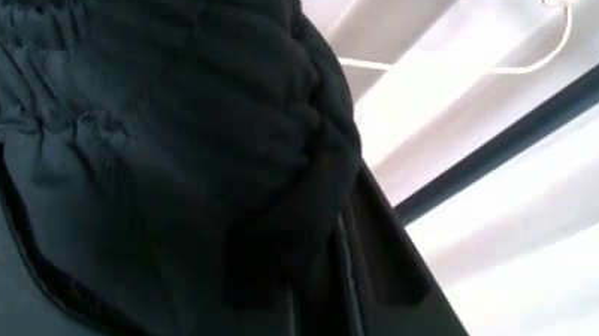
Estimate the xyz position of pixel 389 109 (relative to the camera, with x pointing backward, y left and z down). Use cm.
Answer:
(-84.8, -15.5, -10.1)

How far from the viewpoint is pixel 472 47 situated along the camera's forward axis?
73.3 cm

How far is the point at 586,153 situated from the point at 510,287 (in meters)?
0.338

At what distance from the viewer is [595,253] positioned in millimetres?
847

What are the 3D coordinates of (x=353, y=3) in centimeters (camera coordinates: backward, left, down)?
(-76.8, -8.4, -26.0)

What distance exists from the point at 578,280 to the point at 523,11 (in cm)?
51.3

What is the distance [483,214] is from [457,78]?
268 millimetres

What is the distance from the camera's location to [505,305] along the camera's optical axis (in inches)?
39.39

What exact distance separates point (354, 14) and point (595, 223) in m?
0.524

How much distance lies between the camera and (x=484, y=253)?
3.086 feet

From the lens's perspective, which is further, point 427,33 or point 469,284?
point 469,284

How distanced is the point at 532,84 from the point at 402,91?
0.635 ft

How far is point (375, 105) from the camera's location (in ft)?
2.799

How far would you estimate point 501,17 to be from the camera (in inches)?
27.38

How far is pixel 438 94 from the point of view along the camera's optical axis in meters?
0.799

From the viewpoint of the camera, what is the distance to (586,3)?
2.107ft

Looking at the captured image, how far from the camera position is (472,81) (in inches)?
30.17

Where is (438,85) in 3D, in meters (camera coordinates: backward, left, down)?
(-0.790, -0.223, -0.132)

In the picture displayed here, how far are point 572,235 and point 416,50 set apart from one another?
41.9cm
